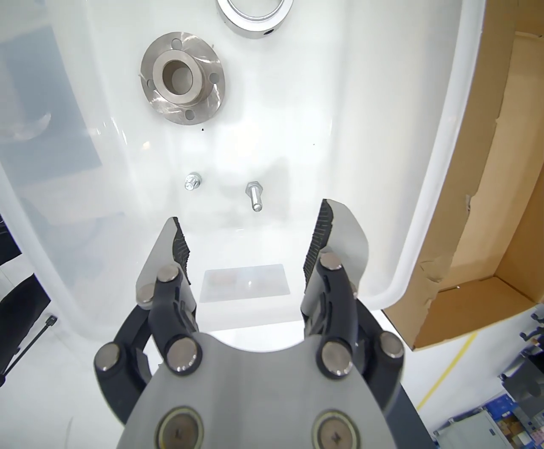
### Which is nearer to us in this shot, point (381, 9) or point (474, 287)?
point (381, 9)

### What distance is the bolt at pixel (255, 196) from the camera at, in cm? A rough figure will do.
about 17 centimetres

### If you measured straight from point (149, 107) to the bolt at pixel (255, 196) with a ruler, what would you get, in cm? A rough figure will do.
about 10 centimetres

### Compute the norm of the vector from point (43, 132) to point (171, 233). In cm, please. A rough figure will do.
about 14 centimetres

